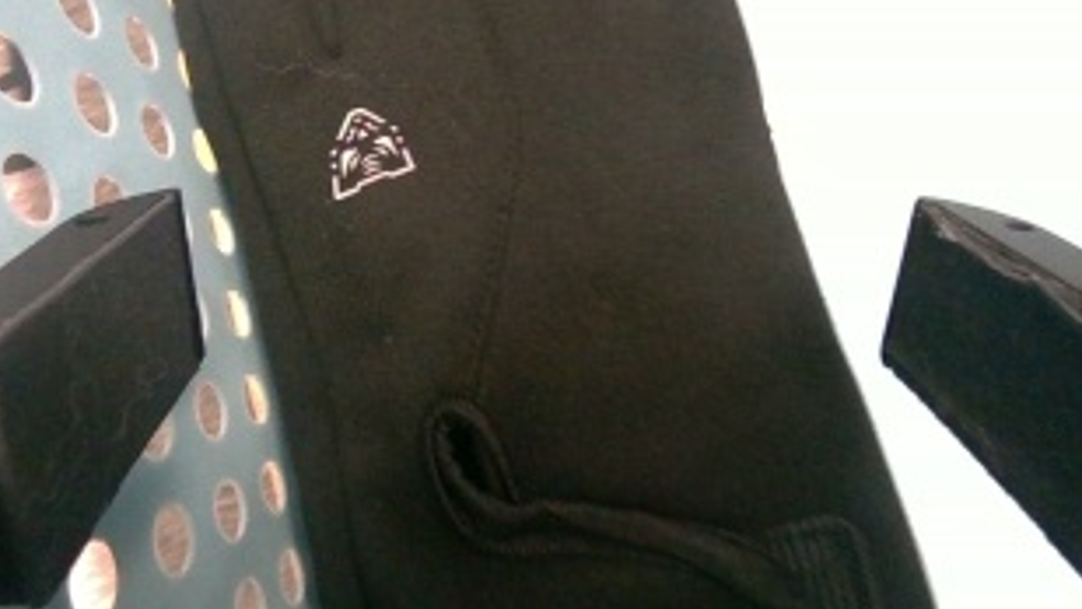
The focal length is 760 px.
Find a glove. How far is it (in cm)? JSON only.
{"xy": [590, 463], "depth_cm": 10.7}
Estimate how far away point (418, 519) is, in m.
0.11
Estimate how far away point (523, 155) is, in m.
0.11
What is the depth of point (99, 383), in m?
0.07
